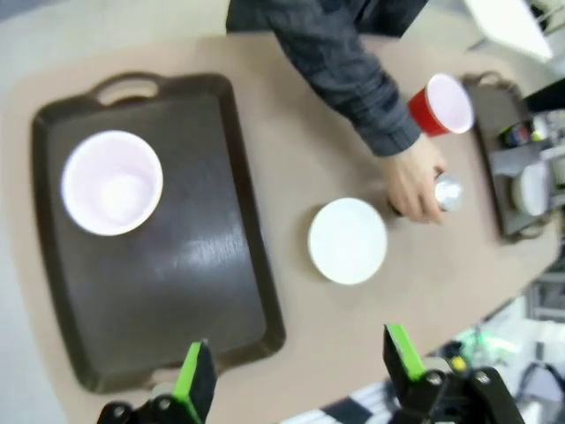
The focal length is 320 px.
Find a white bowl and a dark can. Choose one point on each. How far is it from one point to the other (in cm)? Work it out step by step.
White bowl: pixel (349, 240), depth: about 41.6 cm
Dark can: pixel (445, 192), depth: about 39.2 cm
Difference in the image plane: about 14.6 cm
Depth difference = 41.6 - 39.2 = 2.4 cm
Straight-line distance = sqrt(difference in the image plane^2 + depth difference^2) = sqrt(14.6^2 + 2.4^2) = 14.8 cm
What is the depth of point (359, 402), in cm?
60.5
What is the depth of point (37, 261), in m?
0.331
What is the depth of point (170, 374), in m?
0.365
